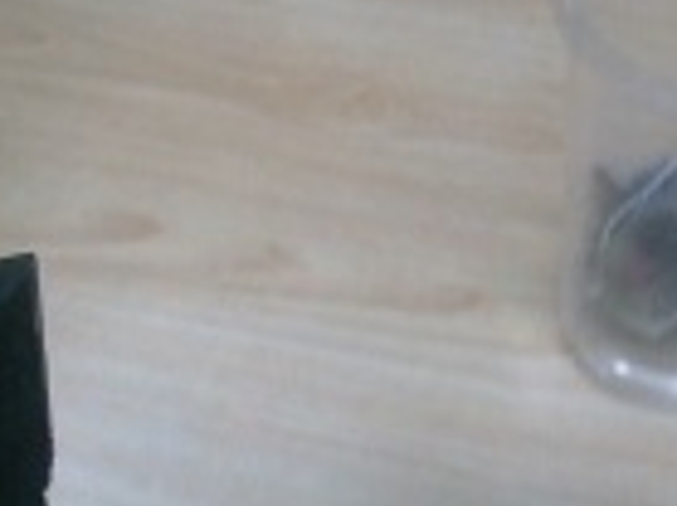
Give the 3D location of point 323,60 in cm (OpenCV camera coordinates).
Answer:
(-0.4, -5.6, 31.2)

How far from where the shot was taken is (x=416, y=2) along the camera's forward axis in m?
0.328

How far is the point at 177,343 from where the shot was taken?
0.248 metres

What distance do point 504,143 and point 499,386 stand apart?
3.09 inches

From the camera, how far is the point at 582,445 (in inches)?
8.87

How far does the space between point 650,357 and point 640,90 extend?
7.2 cm

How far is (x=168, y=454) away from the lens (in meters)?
0.229

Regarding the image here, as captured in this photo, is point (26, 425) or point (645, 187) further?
point (645, 187)

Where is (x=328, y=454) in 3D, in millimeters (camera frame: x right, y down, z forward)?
(-2, 43, 227)

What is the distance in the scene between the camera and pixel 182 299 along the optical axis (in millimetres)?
257

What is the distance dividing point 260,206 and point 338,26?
0.077 metres

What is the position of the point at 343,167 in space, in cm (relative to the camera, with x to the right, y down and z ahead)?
(0.1, -2.3, 28.3)

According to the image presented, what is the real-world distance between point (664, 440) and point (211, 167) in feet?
0.445

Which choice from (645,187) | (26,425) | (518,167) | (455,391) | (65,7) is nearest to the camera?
(26,425)

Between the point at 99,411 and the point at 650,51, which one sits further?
the point at 99,411

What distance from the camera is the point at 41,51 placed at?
0.322m

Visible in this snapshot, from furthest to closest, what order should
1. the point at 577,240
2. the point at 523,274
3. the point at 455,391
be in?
the point at 523,274
the point at 455,391
the point at 577,240

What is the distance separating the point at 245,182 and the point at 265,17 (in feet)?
0.233

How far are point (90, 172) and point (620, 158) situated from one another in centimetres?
15.6

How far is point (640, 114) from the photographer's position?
0.560 ft

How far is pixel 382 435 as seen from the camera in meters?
0.229

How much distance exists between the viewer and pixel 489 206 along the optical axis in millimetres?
271
